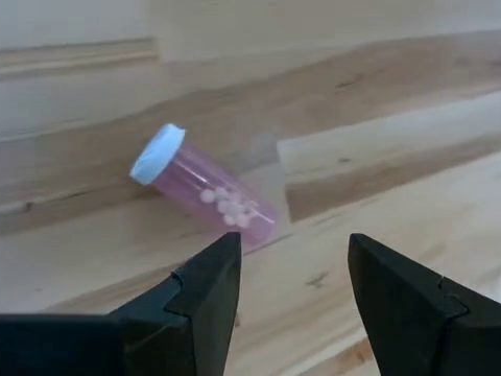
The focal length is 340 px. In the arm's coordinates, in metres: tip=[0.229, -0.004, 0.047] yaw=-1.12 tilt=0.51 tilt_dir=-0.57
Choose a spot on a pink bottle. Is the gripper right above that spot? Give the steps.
Pink bottle: at (204, 193)
Going straight down, the gripper lands at: (236, 219)
Error right in the picture: about -0.017 m
Error up in the picture: about 0.014 m
Picture right, in the arm's axes = (cos(yaw), sin(yaw)) = (cos(-1.12), sin(-1.12)) = (0.436, -0.900)
Picture up, in the arm's axes = (-sin(yaw), cos(yaw)) = (0.900, 0.436)
Move = error right * picture right + error up * picture up = -0.017 * (0.436, -0.900) + 0.014 * (0.900, 0.436) = (0.005, 0.021) m
Goal = tip + move = (0.229, -0.004) + (0.005, 0.021) = (0.234, 0.017) m
Length of the move = sqrt(0.005^2 + 0.021^2) = 0.022 m
Lined up (within 0.02 m)? 0.022 >= 0.02, so no
